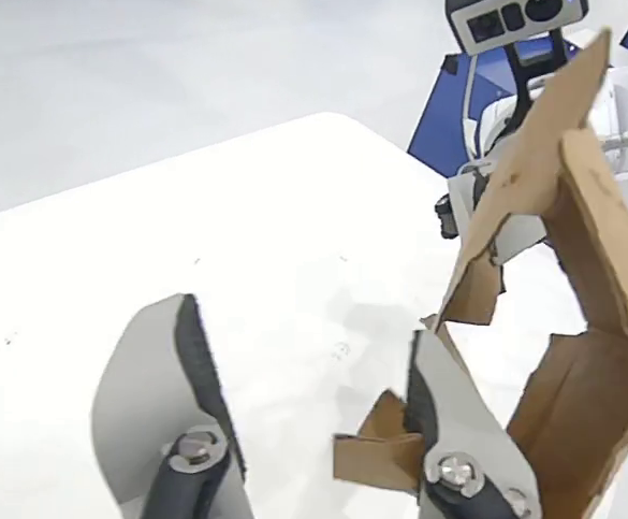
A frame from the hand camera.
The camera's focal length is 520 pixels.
[request] What's farther from the viewpoint: pixel column 105, row 442 or pixel column 306, row 17?
[reply] pixel column 306, row 17
[request] Find out if pixel column 327, row 8 is farther than 8 m from the camera
Reply YES or NO.
[reply] NO.
[request] Along the viewing direction, how far away is pixel column 370, row 69 in metres? Digits only.
[reply] 3.09
